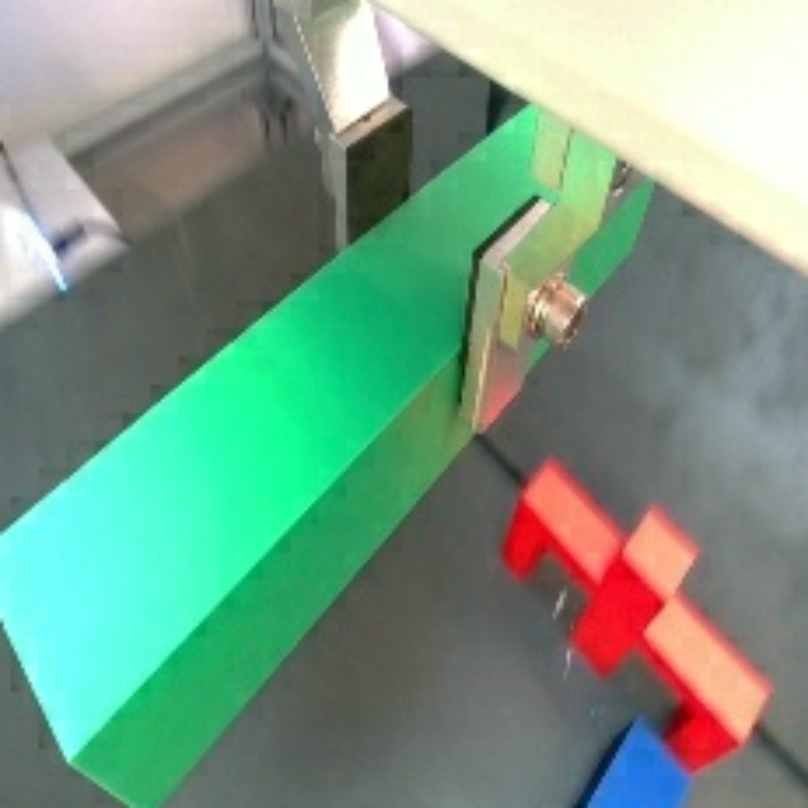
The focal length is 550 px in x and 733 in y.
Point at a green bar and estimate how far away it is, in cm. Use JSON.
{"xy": [159, 589], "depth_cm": 11.4}
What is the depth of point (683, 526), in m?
0.39
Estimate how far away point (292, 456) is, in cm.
13.0
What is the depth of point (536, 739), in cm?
34.8
